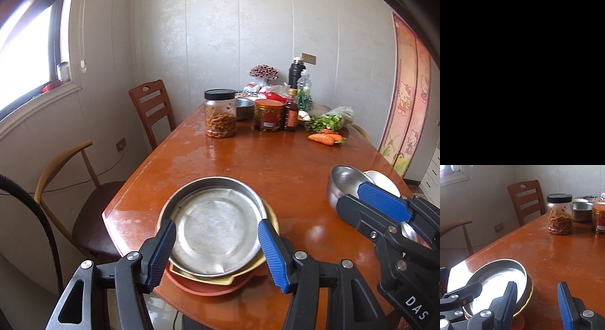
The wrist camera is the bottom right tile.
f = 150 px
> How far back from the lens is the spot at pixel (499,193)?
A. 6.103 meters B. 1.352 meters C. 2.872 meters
B
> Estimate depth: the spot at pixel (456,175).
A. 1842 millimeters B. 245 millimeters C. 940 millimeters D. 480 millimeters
C
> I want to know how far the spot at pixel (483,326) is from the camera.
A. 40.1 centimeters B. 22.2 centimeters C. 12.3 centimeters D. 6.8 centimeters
D
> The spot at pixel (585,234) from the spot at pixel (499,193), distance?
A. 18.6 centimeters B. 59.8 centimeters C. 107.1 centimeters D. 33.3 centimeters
C
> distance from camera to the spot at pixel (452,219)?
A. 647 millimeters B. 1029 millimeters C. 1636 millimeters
B
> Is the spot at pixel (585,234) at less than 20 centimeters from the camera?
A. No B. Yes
A
